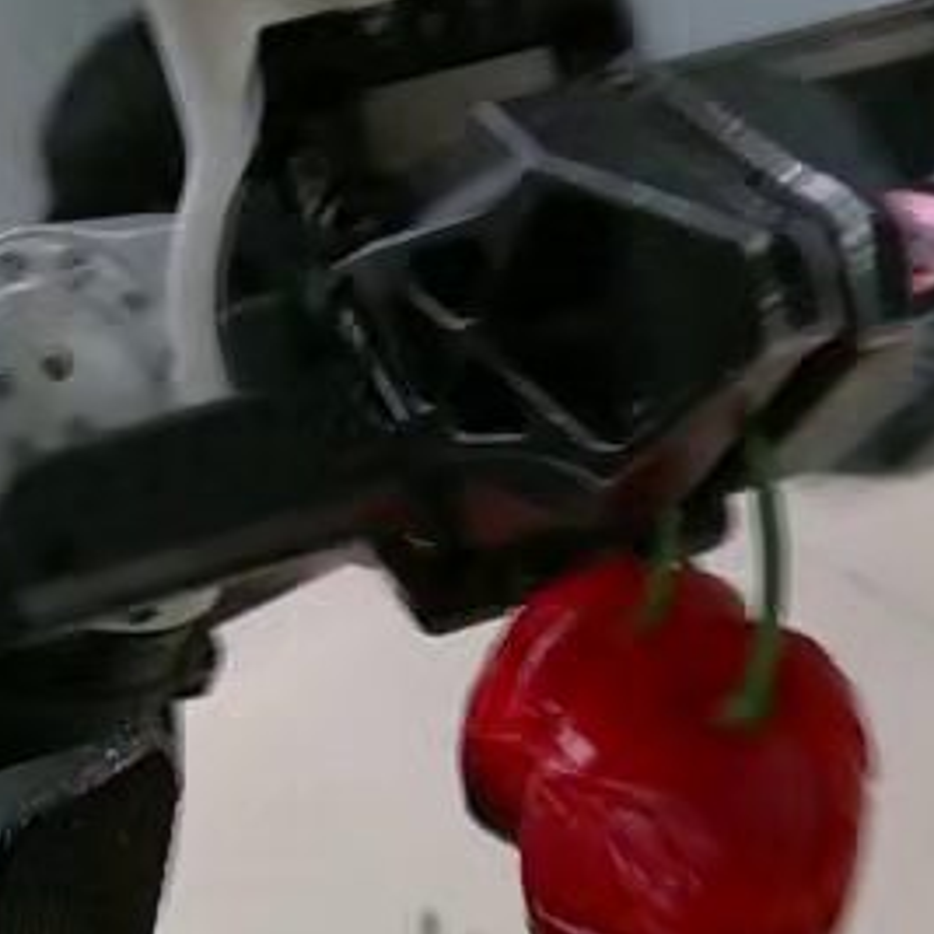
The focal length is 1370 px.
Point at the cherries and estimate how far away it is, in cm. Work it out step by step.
Pixel: (666, 767)
Edges: (519, 857), (859, 707)
Apparent size = √((859 − 519)² + (857 − 707)²) = 372 px
Actual size ≈ 2.7 cm
Depth = focal length × actual size / apparent size = 1370 × 2.7 / 372 = 9.9 cm
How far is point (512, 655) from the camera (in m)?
0.11
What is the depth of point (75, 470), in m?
0.13
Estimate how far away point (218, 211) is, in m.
0.15
